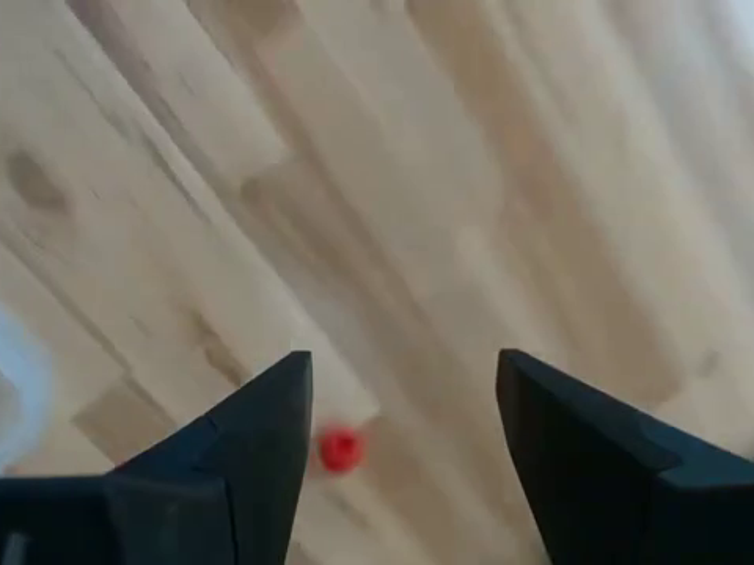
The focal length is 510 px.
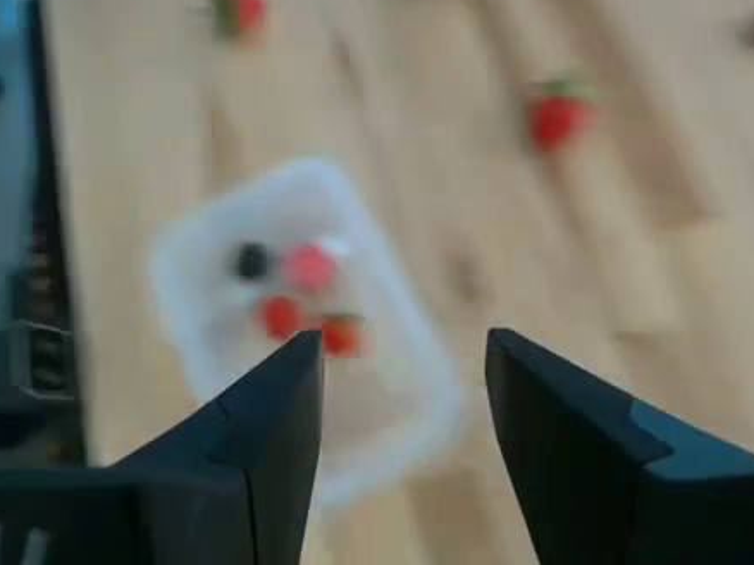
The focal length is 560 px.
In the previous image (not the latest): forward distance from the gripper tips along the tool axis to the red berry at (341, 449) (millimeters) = 152
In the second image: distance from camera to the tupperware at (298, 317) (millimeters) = 339
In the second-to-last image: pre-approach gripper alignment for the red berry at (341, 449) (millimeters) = 21 to the left, 141 down
